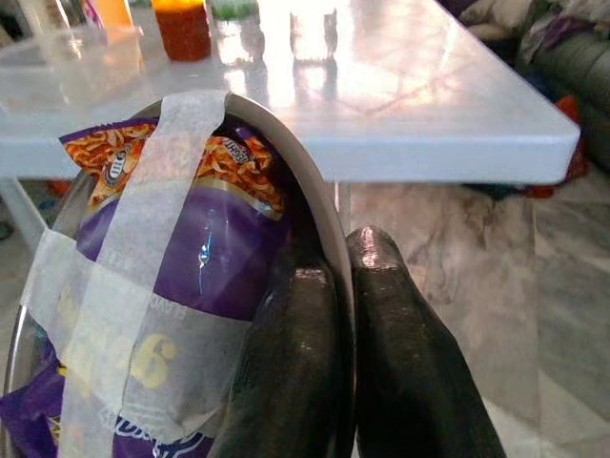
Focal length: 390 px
* **the metal bowl at (328, 248) depth estimate:** 8 centimeters
* **the spot at pixel (391, 170) depth estimate:** 31 centimeters
* **the spot at pixel (407, 171) depth estimate:** 30 centimeters
